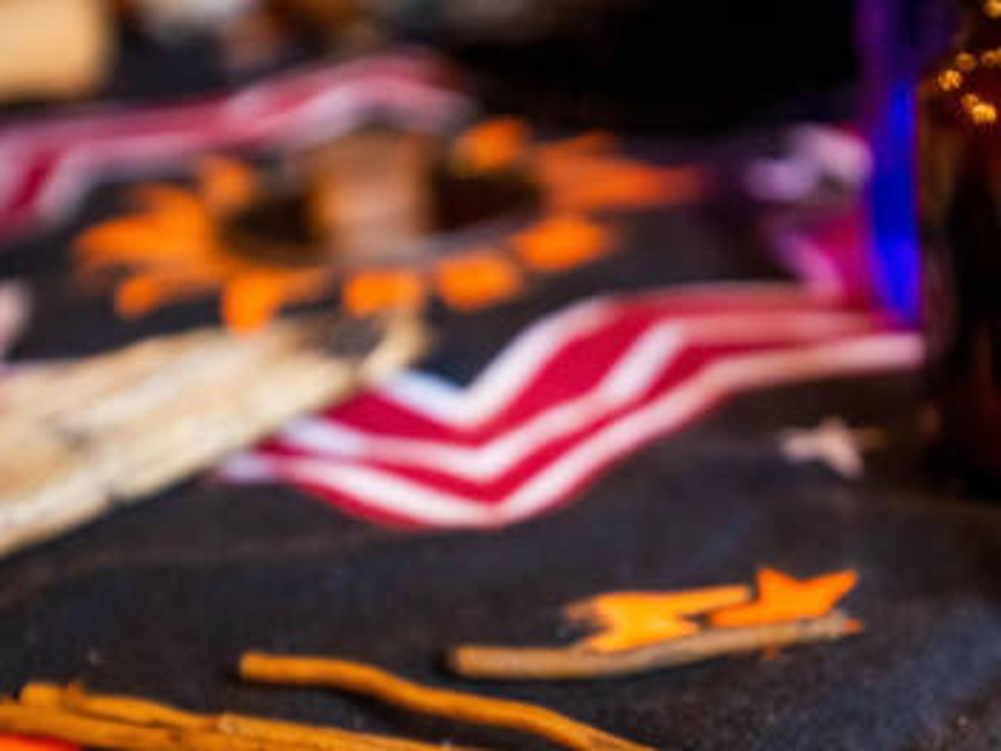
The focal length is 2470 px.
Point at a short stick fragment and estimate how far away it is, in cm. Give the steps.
Location: (644, 655)
Endpoints: (453, 669), (857, 630)
Span in the image = sqrt((857 - 453)^2 + (669 - 630)^2) = 406 px
Actual span ≈ 5.7 cm
Depth = focal length * actual span / span in the image = 2470 * 5.7 / 406 = 34.7 cm
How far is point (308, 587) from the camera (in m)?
0.376
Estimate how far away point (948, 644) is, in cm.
34.9
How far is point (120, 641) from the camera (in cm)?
36.4
